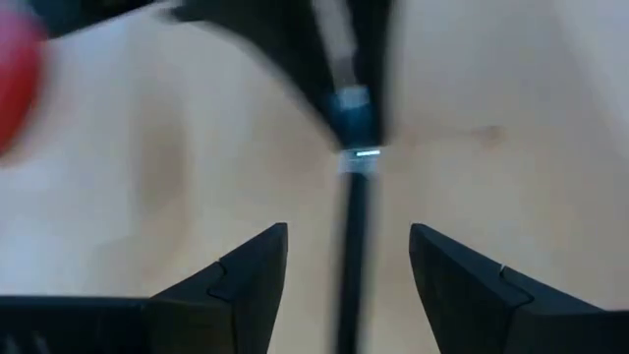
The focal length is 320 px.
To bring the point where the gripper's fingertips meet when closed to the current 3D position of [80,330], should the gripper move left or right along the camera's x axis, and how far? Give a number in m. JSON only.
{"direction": "left", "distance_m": 0.036}

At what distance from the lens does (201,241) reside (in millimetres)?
204

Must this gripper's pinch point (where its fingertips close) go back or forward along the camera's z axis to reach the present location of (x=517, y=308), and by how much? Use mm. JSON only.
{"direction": "back", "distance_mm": 53}

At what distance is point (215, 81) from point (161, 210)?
9.9cm

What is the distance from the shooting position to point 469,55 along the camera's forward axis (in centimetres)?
17.5

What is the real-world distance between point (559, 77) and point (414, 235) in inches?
5.06

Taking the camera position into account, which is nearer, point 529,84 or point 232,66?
point 529,84

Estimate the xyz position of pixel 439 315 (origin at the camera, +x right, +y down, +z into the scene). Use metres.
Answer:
(0.032, 0.036, 0.084)

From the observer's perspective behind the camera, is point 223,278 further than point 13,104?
No

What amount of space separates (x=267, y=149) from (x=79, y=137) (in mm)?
176

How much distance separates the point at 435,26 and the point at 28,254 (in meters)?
0.342

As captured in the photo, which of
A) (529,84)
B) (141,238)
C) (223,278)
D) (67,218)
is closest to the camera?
(223,278)

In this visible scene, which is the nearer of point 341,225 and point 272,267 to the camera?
point 272,267

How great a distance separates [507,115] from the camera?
163 millimetres

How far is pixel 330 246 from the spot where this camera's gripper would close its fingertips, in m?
0.070

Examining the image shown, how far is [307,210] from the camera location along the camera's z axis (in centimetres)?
18.6

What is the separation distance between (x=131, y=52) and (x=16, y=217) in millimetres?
169

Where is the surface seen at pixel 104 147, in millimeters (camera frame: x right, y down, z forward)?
(-168, -27, 249)

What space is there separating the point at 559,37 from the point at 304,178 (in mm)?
154

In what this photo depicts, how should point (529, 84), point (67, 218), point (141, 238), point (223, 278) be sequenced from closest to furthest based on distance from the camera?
point (223, 278) → point (529, 84) → point (141, 238) → point (67, 218)

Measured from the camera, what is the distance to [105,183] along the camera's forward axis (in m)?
0.241

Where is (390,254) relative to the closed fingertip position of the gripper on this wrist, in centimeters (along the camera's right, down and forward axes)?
(2.8, 1.9, 5.7)

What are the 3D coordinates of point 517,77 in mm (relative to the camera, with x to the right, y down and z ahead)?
(104, -54, 165)

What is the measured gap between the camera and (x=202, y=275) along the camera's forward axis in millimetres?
66

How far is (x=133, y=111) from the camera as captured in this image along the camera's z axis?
0.811 feet

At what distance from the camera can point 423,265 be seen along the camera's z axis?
0.092 meters

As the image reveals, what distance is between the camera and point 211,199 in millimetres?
208
